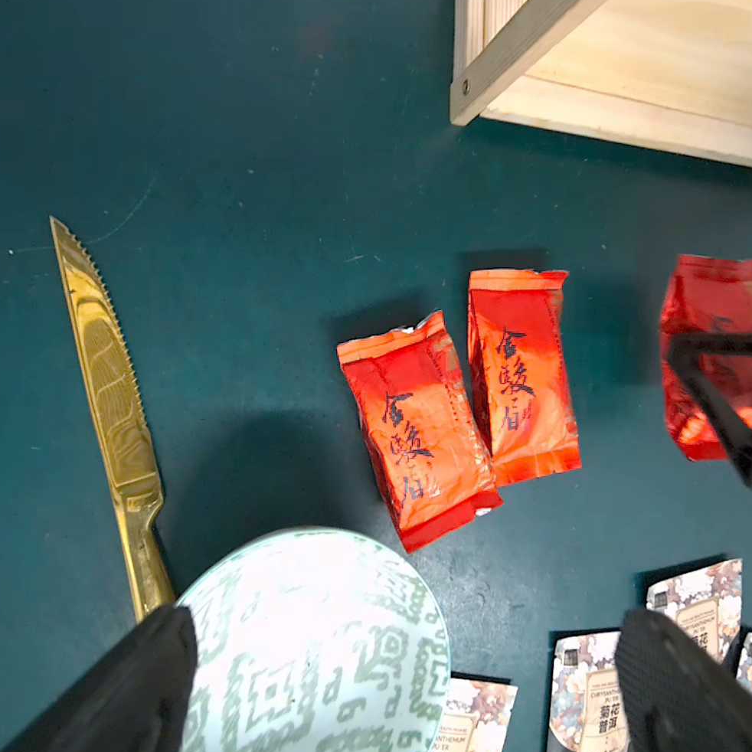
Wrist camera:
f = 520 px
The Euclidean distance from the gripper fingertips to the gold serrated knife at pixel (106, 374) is 18 centimetres.
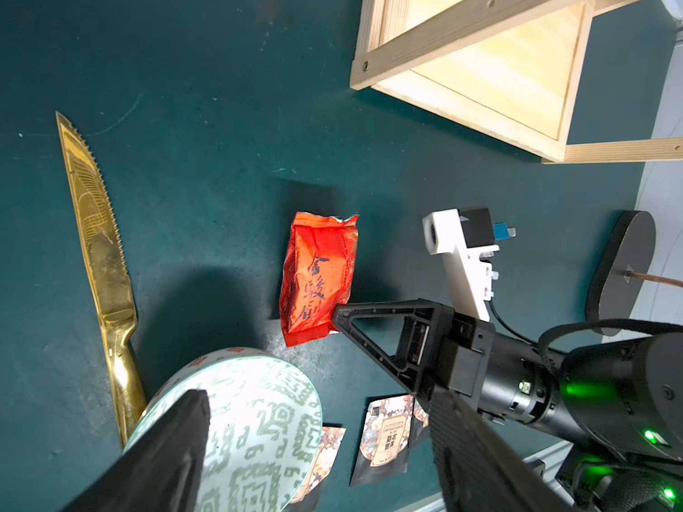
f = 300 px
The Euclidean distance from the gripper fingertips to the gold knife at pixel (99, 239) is 16 centimetres.
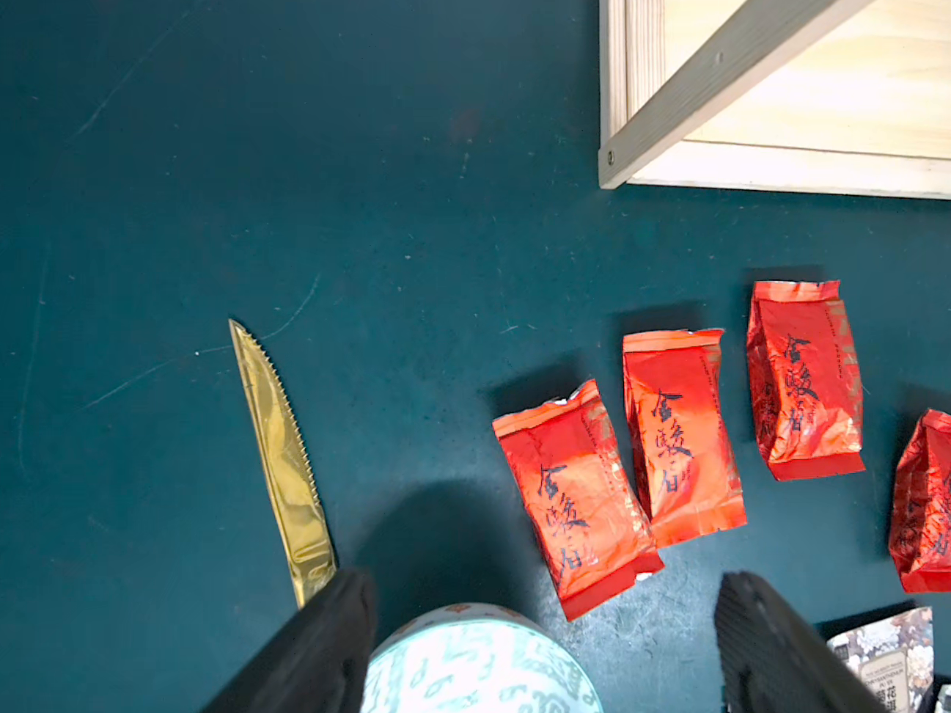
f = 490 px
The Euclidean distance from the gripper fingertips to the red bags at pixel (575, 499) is 14 centimetres.
